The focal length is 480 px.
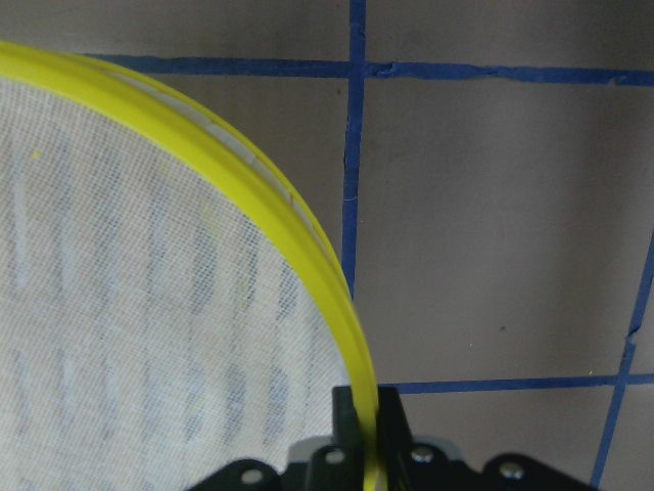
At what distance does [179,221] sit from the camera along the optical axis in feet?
0.48

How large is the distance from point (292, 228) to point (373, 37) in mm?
226

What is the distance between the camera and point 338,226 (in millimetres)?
331

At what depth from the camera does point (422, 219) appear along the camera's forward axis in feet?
1.10

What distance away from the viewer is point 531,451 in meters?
0.41

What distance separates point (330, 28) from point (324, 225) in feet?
0.41

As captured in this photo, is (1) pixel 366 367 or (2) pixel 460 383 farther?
(2) pixel 460 383

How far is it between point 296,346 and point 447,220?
8.49 inches

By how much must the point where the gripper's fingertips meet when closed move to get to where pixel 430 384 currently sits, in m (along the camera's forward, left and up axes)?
(0.219, -0.069, -0.053)

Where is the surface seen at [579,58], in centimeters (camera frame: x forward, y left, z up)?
(31.2, -16.5, 12.3)

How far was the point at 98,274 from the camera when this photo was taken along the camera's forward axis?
0.504 feet

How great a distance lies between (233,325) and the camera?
0.15 metres

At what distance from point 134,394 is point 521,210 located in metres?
0.28

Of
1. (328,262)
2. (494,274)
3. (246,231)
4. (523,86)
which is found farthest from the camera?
(494,274)

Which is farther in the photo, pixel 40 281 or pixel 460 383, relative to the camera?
pixel 460 383

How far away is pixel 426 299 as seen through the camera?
0.35m

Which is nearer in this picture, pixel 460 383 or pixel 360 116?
pixel 360 116

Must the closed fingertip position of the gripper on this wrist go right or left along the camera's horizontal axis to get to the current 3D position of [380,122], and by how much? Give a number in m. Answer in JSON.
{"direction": "right", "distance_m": 0.022}

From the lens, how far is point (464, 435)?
39.8cm

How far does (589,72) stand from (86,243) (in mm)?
320

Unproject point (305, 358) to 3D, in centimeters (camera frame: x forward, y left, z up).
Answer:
(15.0, 0.8, -3.6)

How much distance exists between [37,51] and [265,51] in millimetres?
210

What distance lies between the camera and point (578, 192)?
13.41 inches

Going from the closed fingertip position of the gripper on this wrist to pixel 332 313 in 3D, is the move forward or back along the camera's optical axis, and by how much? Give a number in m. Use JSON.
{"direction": "back", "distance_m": 0.046}

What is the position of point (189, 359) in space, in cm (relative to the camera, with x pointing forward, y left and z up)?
(16.1, 4.7, -3.9)

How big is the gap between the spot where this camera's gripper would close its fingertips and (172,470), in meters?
0.07

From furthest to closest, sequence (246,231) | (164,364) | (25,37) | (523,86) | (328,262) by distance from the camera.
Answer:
(523,86), (25,37), (164,364), (246,231), (328,262)
